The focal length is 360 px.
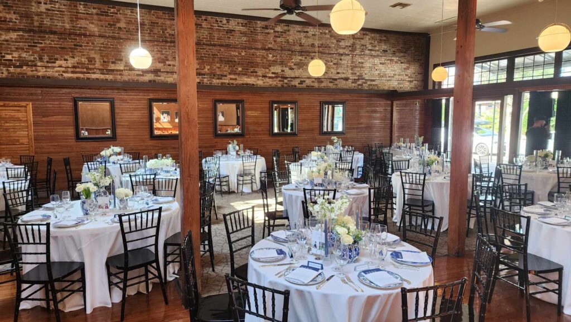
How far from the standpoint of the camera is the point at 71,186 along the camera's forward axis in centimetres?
912

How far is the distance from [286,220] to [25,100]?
299 inches

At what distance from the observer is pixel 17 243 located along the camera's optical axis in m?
3.33

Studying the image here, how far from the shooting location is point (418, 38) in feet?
44.4

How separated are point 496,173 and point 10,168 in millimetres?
9803

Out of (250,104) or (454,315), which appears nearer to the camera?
(454,315)

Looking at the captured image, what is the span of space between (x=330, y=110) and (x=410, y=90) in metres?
3.42

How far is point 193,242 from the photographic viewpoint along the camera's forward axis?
3865 mm

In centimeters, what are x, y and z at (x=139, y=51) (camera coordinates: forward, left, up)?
(704, 287, 216)

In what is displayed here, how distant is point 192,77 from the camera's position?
365 centimetres

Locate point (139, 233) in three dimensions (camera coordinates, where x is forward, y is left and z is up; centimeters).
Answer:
(400, 163, -81)

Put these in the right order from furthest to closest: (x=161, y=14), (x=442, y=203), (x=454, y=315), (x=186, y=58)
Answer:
1. (x=161, y=14)
2. (x=442, y=203)
3. (x=186, y=58)
4. (x=454, y=315)

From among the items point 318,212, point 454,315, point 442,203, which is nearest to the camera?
point 454,315

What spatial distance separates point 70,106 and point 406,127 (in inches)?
443

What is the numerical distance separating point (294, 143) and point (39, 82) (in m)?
7.40

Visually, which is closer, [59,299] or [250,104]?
[59,299]

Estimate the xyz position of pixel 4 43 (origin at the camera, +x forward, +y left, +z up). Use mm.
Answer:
(8852, 6955, 2909)

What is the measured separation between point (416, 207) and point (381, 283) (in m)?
4.43

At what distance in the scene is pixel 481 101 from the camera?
11484mm

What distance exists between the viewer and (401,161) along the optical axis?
8.51 m

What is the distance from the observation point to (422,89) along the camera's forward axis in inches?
543

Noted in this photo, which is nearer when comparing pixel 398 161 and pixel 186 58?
pixel 186 58

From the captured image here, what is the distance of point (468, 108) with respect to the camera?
490 centimetres
